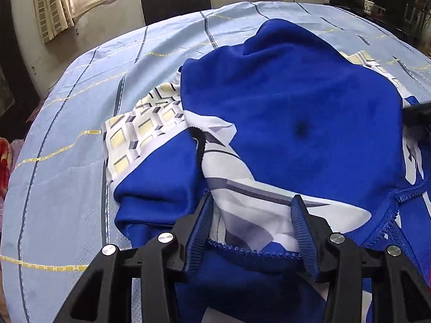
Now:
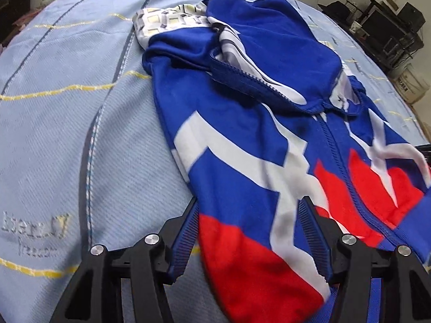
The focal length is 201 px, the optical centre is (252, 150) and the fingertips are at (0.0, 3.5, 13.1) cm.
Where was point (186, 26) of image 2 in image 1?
[162, 135]
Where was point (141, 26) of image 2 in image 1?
[106, 157]
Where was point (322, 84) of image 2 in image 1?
[391, 164]
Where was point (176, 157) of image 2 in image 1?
out of view
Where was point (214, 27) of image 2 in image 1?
[194, 135]
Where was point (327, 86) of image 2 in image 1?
[398, 160]
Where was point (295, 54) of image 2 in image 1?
[333, 116]
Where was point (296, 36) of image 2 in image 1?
[324, 81]
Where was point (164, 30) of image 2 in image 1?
[134, 158]
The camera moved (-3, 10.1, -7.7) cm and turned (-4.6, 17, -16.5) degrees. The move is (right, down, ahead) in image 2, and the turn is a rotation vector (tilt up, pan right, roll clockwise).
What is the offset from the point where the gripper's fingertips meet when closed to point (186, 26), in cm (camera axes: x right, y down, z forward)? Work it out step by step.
Match in image 1: (162, 135)
Lens distortion: too large to triangulate
Depth by eye ~ 21.2 cm
Right of the camera ~ -8.4 cm
Down from the camera ~ -16.0 cm
Offset = (right, down, depth) - fingertips = (-8.4, -16.0, 21.2) - (0.0, 3.5, 13.1) = (-8.4, -19.5, 8.1) cm
Between the fingers? no
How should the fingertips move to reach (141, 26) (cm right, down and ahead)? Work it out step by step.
Match in image 1: (106, 157)
Lens distortion: large, but it mostly cancels out here
Without the rotation = (106, 157) rotated by (4.6, -17, 16.5) degrees = (-8, 73)
Shift in x = -8 - 141 = -149 px
Pixels from centre = -8 - 252 = -260 px
Depth = (focal length * move right - pixels from centre * move ahead) / shift = (201 * (-3) - (-260) * (-7.7)) / (-149) = (-603 - 2002) / (-149) = -2605 / (-149) = 17.5 cm
Right of the camera ~ -13.0 cm
Down from the camera ~ -14.6 cm
Offset = (right, down, depth) - fingertips = (-13.0, -14.6, 17.5) - (0.0, 3.5, 13.1) = (-13.0, -18.1, 4.4) cm
Between the fingers? no
